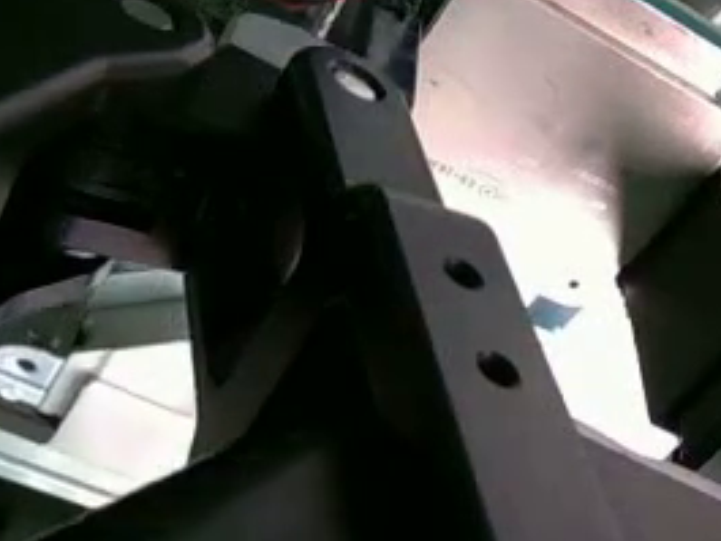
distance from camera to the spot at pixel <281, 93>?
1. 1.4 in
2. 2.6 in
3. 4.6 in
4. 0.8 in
3

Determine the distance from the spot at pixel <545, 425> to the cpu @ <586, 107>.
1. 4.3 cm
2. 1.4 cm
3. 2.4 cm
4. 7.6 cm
4

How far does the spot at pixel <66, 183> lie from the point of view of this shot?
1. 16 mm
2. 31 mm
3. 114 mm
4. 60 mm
3

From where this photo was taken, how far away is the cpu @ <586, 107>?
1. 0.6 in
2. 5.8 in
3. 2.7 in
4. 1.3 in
2

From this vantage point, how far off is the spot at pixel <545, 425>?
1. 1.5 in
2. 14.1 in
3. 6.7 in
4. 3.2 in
4

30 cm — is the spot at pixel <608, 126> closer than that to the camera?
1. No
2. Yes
2

